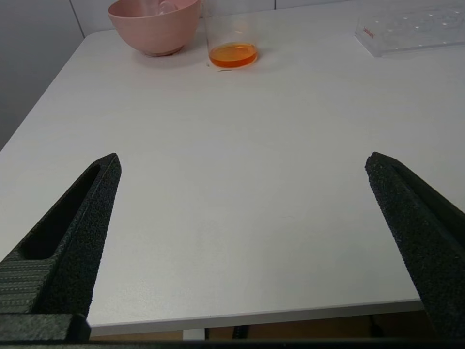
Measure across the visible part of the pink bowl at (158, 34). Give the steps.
Physical size ≈ 12.2 cm
Edges: (116, 28), (196, 28)
Size in pixels = 196 − 116 = 80 px
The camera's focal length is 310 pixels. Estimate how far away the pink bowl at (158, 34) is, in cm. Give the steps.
Depth = focal length × physical size / size in pixels = 310 × 12.2 / 80 = 47.3 cm
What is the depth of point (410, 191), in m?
0.094
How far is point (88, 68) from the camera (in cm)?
50.4
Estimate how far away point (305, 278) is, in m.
0.222
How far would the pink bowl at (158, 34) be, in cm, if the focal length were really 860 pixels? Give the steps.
Depth = focal length × physical size / size in pixels = 860 × 12.2 / 80 = 131.2 cm
